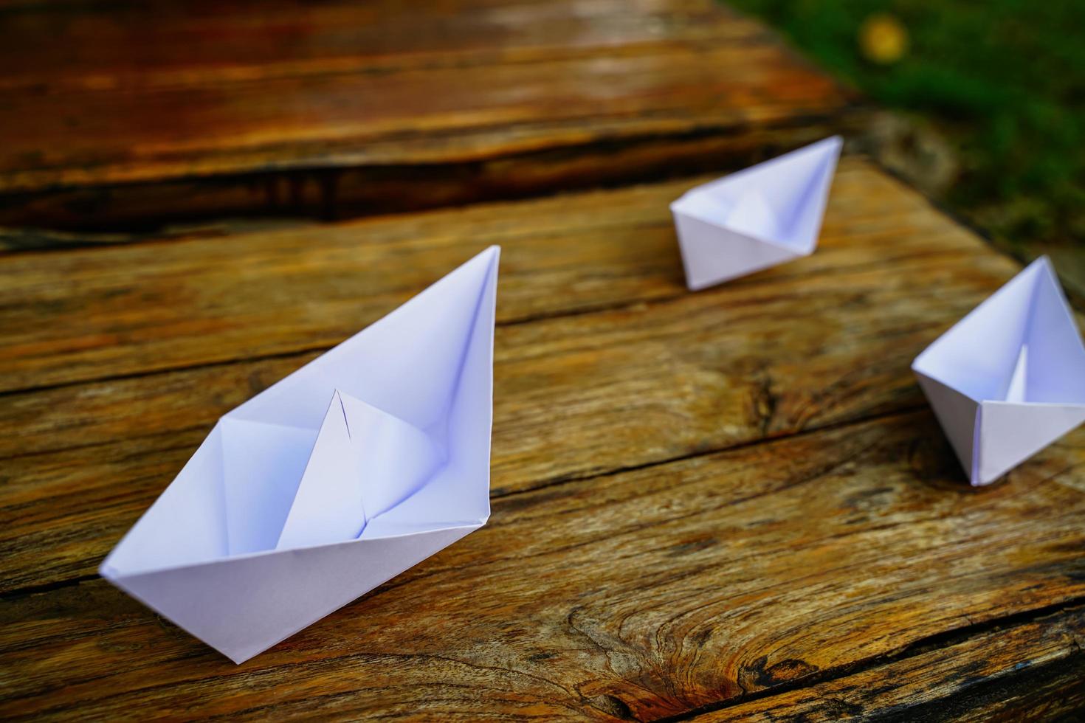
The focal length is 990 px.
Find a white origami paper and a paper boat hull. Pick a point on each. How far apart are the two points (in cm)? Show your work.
White origami paper: pixel (327, 477), depth ≈ 34.3 cm
Paper boat hull: pixel (278, 586), depth ≈ 31.6 cm
Offset in the image plane ≈ 3.3 cm
Depth offset = 34.3 − 31.6 = 2.7 cm
Straight-line distance = √(offset in the image plane² + depth offset²) = √(3.3² + 2.7²) = 4.3 cm
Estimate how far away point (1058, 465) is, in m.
0.44
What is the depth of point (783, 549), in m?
0.39
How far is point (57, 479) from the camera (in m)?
0.40
